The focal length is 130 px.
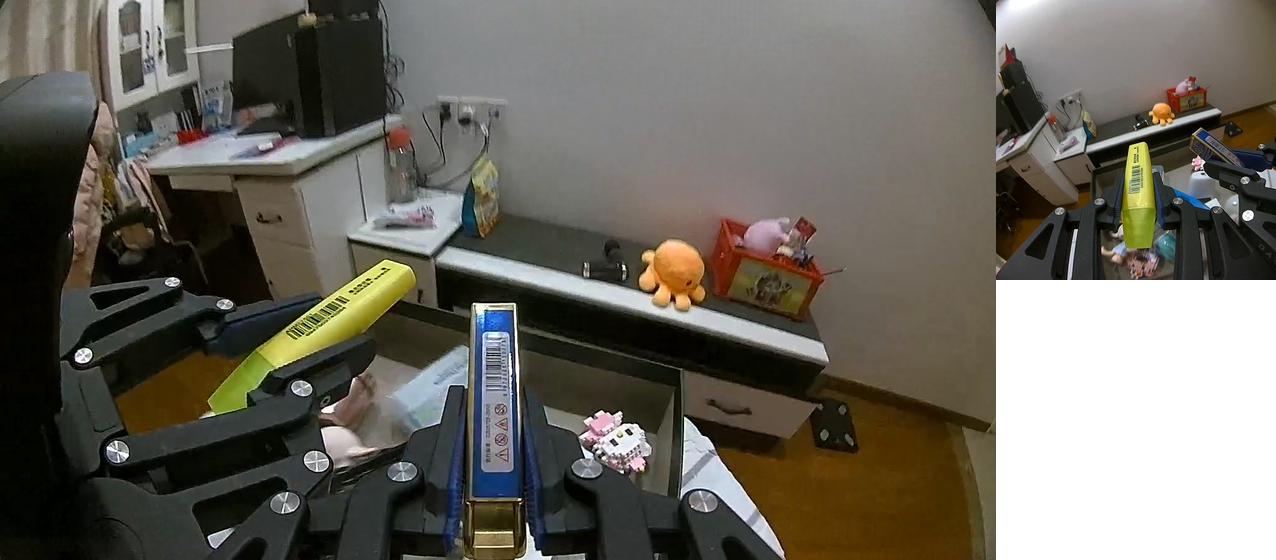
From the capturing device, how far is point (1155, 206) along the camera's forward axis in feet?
0.274

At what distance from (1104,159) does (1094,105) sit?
0.492 m

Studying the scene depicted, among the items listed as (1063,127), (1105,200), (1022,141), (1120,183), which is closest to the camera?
(1105,200)

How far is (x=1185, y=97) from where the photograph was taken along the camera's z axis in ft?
3.305

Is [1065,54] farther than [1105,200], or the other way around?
[1065,54]

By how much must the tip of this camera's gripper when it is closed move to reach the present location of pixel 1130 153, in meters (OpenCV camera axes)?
(-0.006, -0.023, 0.000)

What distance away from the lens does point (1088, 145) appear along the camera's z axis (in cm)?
100.4

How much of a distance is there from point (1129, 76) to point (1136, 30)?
0.421m

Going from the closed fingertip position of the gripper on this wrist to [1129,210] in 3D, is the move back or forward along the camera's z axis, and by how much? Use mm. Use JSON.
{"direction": "back", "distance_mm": 49}

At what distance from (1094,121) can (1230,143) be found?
4.628 ft

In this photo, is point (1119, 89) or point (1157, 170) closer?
point (1157, 170)

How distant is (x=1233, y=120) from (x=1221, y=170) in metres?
1.856

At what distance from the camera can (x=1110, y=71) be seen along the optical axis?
0.987 metres

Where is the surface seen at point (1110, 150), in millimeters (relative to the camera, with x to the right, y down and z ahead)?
(-190, 76, 973)

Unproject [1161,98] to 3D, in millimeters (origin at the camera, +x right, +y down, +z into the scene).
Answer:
(242, -391, 1209)

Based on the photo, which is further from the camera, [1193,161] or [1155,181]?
[1193,161]

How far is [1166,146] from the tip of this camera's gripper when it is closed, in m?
0.165

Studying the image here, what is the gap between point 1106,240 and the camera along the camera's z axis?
0.547 ft

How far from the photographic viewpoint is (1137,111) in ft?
4.065

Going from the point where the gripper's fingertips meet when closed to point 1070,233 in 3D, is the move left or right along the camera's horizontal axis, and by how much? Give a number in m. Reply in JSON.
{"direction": "left", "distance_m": 0.041}

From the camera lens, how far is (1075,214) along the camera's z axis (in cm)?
6.6

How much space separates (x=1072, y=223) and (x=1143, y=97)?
1.199m

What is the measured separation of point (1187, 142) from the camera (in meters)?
0.284

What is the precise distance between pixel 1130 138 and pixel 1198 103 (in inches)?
26.57

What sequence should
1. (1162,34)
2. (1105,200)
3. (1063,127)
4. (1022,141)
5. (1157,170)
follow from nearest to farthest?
(1105,200) < (1157,170) < (1022,141) < (1162,34) < (1063,127)

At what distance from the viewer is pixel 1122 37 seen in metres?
0.831

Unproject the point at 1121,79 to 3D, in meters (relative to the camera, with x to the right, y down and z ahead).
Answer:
(-0.124, -0.516, 1.040)
